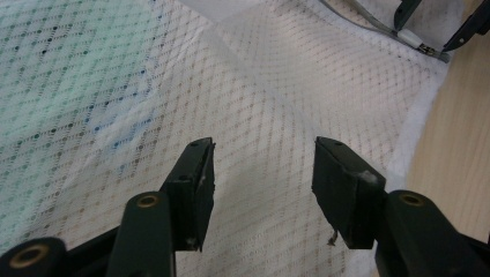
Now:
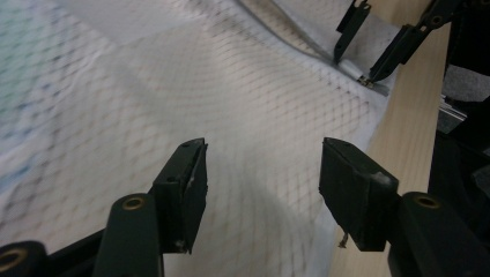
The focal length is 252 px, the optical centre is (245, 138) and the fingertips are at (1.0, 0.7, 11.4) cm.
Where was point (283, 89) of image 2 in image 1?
[347, 59]
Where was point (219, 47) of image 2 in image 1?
[286, 25]
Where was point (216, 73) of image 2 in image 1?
[286, 46]
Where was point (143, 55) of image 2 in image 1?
[232, 31]
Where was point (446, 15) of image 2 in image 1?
out of view
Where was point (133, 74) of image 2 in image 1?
[226, 46]
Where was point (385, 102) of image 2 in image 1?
[445, 68]
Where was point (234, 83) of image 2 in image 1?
[302, 54]
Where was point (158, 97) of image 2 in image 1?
[247, 66]
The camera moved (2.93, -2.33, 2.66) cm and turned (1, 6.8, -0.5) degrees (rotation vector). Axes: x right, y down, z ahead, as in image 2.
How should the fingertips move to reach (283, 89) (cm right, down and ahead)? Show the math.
In image 1: (347, 59)
Lens distortion: small
Corrected for the turn = (347, 59) rotated by (-1, -6.8, 0.5) degrees = (314, 68)
Disparity in x = 314 - 283 = 31 px
Pixels from centre = 314 - 245 = 69 px
Depth = (focal length * move right - pixels from centre * move ahead) / disparity = (252 * 2.93 - 69 * 2.66) / 31 = (738.36 - 183.54) / 31 = 554.82 / 31 = 17.9 cm
Right of the camera = (x - centre x) * depth / focal length = (283 - 245) * 17.9 / 252 = 2.7 cm
Down from the camera = (y - centre y) * depth / focal length = (89 - 138) * 17.9 / 252 = -3.5 cm
From the fingertips = (right, down, depth) - fingertips = (2.7, -3.5, 17.9) - (1.0, 0.7, 11.4) = (1.7, -4.2, 6.5) cm
Between the fingers? no
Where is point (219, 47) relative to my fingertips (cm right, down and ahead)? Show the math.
In image 1: (286, 25)
Lens distortion: small
Corrected for the turn = (286, 25) rotated by (-1, -6.8, 0.5) degrees = (256, 32)
Disparity in x = 256 - 219 = 37 px
Pixels from centre = 256 - 245 = 11 px
Depth = (focal length * move right - pixels from centre * move ahead) / disparity = (252 * 2.93 - 11 * 2.66) / 37 = (738.36 - 29.26) / 37 = 709.1 / 37 = 19.2 cm
Right of the camera = (x - centre x) * depth / focal length = (219 - 245) * 19.2 / 252 = -2.0 cm
Down from the camera = (y - centre y) * depth / focal length = (47 - 138) * 19.2 / 252 = -6.9 cm
From the fingertips = (right, down, depth) - fingertips = (-2.0, -6.9, 19.2) - (1.0, 0.7, 11.4) = (-3.0, -7.6, 7.8) cm
Between the fingers? no
